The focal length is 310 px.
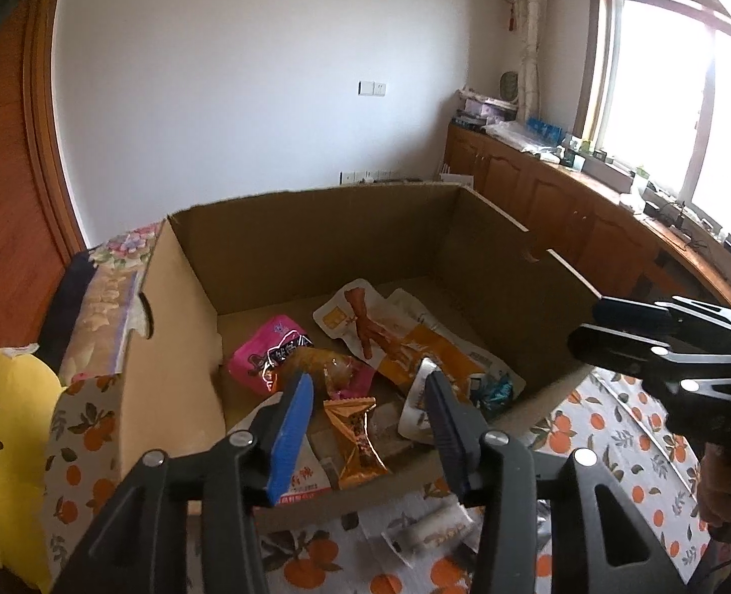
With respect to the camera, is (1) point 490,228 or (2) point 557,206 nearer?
(1) point 490,228

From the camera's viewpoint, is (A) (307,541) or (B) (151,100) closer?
(A) (307,541)

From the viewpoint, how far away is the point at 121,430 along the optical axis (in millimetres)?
88

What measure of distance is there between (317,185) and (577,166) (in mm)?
1566

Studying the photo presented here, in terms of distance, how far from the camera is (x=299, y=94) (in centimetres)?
144.3

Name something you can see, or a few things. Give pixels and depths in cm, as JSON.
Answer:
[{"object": "cardboard box", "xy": [322, 239], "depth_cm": 29.6}]

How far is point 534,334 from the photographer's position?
0.247 meters

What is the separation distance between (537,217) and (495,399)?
59.59 inches

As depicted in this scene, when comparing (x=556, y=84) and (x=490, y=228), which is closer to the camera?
(x=490, y=228)

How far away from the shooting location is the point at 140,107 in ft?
3.614

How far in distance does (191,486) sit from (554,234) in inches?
64.39

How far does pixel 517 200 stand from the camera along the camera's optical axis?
149.9 centimetres

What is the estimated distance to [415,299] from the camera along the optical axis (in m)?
0.332

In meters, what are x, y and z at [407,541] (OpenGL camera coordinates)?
(0.027, -0.159, -0.153)

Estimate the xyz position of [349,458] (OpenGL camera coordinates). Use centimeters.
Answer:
(-1.1, -10.4, -18.1)

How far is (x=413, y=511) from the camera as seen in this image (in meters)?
0.179

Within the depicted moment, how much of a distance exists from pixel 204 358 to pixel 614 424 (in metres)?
0.403

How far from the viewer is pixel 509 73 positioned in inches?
62.19
